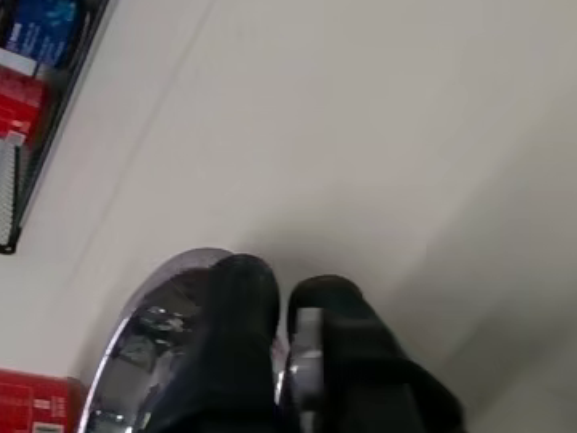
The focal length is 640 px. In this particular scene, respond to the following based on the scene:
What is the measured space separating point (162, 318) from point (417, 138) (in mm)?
95

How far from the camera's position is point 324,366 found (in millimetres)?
76

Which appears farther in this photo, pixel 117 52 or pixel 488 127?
pixel 117 52

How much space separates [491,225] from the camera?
11.8 cm

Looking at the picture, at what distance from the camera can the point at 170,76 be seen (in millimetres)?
291

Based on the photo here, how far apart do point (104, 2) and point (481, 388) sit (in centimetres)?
41.0

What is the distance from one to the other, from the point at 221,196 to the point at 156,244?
5.2 centimetres

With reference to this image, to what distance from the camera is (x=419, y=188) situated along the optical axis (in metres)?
0.135

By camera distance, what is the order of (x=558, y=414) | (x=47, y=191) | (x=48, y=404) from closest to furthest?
1. (x=558, y=414)
2. (x=48, y=404)
3. (x=47, y=191)

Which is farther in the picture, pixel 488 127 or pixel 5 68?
pixel 5 68

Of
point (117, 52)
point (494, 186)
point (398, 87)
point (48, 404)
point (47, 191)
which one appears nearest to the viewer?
point (494, 186)

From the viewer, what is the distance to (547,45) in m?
0.120

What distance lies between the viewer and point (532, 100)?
11.8cm

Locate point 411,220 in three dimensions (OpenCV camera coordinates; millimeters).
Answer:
(25, 1, 134)

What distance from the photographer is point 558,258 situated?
10.7cm

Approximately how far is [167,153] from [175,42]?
0.201 feet

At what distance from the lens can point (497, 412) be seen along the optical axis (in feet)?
0.351

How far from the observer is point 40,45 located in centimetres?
46.2

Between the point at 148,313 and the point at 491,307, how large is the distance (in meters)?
0.111

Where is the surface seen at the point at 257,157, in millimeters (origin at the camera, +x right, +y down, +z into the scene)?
(-10, -18, 199)

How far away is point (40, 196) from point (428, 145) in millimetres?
407

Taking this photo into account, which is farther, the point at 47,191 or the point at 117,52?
the point at 47,191

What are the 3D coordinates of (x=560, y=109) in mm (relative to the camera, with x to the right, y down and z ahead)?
(45, -18, 113)
